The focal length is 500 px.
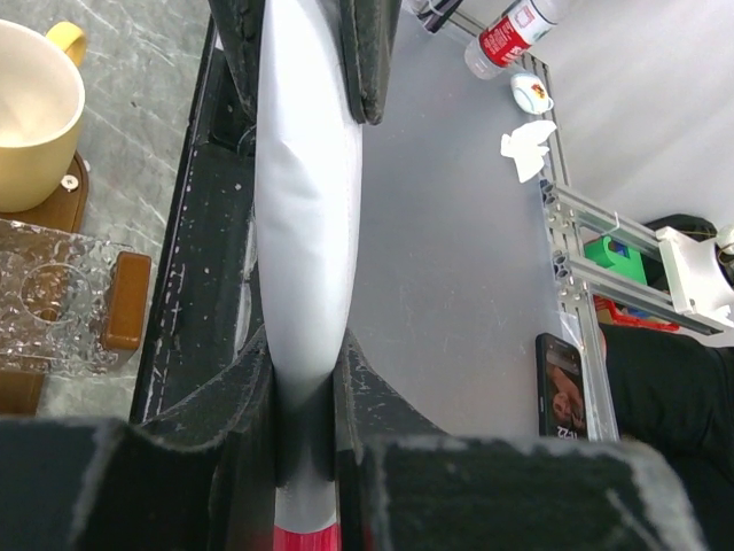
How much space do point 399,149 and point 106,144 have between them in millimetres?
336

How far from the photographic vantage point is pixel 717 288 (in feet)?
2.695

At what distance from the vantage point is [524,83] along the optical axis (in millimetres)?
808

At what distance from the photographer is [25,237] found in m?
0.268

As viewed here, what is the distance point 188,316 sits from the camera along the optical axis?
0.392 metres

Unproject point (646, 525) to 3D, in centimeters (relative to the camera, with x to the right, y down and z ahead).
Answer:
(1.7, 1.5, 3.1)

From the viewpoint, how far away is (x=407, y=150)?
618 mm

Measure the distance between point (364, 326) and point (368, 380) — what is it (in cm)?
38.8

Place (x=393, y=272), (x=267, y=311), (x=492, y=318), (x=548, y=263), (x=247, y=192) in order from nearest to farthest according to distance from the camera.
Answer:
1. (x=267, y=311)
2. (x=247, y=192)
3. (x=393, y=272)
4. (x=492, y=318)
5. (x=548, y=263)

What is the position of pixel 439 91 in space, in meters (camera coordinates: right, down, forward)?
(0.101, -0.259, 0.705)

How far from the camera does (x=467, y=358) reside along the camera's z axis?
552mm

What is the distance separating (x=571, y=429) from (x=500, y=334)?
141mm

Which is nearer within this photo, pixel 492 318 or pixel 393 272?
pixel 393 272

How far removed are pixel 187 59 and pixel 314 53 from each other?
0.469 metres

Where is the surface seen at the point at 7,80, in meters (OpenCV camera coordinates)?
(-0.223, -0.121, 0.290)

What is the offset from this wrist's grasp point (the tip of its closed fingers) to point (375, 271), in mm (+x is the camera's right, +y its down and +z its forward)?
(25, -23, 372)

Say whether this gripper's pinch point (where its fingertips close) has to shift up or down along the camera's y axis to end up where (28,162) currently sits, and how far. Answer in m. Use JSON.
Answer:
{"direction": "up", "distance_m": 0.081}

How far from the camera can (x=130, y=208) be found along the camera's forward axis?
1.298 ft

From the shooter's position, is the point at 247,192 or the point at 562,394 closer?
the point at 247,192

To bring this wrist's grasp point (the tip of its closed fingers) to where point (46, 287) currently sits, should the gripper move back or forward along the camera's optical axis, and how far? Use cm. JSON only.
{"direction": "forward", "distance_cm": 11.8}

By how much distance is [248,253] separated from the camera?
439mm

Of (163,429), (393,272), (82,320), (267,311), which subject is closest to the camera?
(163,429)

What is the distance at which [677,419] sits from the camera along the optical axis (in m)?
0.827

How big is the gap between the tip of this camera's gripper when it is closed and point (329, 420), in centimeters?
4.2

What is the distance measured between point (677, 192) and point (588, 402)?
1.162m

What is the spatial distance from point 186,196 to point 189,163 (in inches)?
1.38

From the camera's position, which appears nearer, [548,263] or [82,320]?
[82,320]
